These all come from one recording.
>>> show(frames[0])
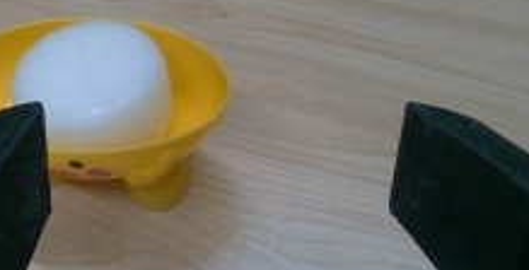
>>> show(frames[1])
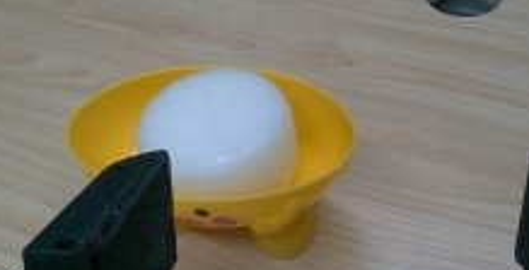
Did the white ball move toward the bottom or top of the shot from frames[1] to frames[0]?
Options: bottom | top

top

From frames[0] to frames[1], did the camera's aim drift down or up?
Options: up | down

up

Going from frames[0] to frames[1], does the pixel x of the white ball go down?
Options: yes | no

no

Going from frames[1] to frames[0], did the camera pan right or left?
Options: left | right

right

